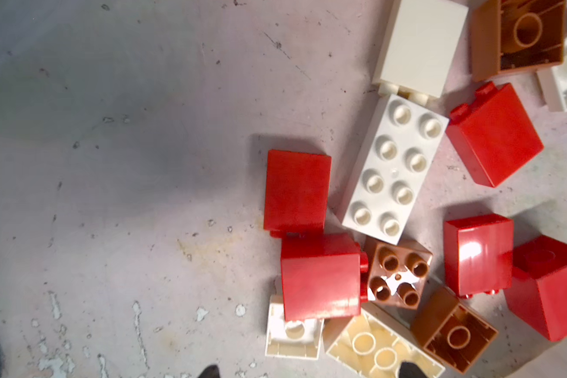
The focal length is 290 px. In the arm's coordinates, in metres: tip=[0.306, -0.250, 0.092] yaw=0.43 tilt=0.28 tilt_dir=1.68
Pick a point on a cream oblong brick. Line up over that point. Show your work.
Cream oblong brick: at (371, 353)
Where the gripper would land: (301, 293)
Offset right in the image ≈ 0.040 m
Offset up in the image ≈ -0.043 m
Image right, in the arm's axes = (cos(yaw), sin(yaw)) = (cos(0.43), sin(0.43)) = (0.909, 0.417)
Image up, in the arm's axes = (-sin(yaw), cos(yaw)) = (-0.417, 0.909)
Move = offset right · image right + offset up · image up = 0.040 · (0.909, 0.417) + (-0.043) · (-0.417, 0.909) = (0.054, -0.022) m
Goal = tip + move = (0.306, -0.250) + (0.054, -0.022) = (0.360, -0.272) m
Distance to move = √(0.054² + (-0.022)²) = 0.058 m
Lined up before moving (within 0.02 m)? 0.058 ≥ 0.02, so no
